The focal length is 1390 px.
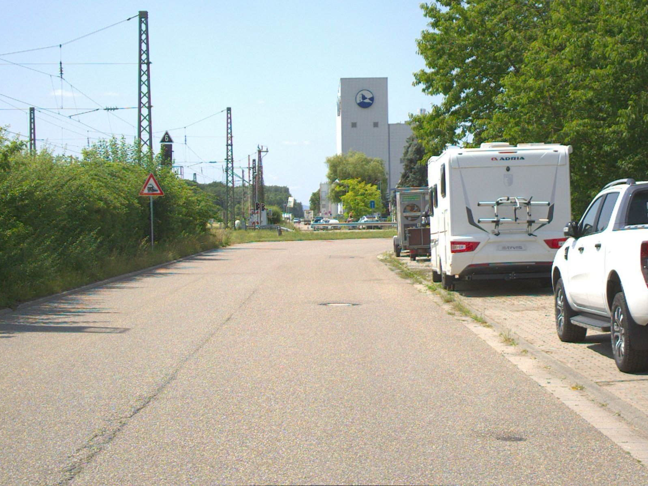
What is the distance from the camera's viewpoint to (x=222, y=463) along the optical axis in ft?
28.3

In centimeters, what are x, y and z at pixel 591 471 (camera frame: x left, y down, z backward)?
(-162, 137, -838)

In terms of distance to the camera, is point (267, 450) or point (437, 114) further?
point (437, 114)

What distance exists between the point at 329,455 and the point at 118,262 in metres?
23.6

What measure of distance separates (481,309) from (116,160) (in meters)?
19.8

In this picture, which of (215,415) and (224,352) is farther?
(224,352)

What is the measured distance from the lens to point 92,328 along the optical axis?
60.6ft

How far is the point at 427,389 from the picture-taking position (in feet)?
40.4

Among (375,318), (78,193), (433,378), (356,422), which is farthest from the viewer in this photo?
(78,193)

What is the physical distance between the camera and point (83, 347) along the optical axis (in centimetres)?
1595

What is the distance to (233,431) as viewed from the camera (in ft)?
32.5

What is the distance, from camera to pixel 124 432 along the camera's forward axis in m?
9.80

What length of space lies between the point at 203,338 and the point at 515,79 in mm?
16439

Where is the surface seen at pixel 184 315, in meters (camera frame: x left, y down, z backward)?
(2.14, 1.10, -21.31)

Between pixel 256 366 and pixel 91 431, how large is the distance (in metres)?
4.40

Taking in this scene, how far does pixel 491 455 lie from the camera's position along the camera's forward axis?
8.93m

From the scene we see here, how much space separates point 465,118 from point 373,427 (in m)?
27.8

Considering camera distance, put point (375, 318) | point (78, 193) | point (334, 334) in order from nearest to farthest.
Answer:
1. point (334, 334)
2. point (375, 318)
3. point (78, 193)

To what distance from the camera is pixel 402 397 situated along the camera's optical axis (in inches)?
462

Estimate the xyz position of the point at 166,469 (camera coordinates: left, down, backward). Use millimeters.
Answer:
(951, 1357, -8374)

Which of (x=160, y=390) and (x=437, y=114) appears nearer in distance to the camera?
(x=160, y=390)

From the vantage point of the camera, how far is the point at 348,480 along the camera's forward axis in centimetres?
806

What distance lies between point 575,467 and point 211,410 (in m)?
3.46
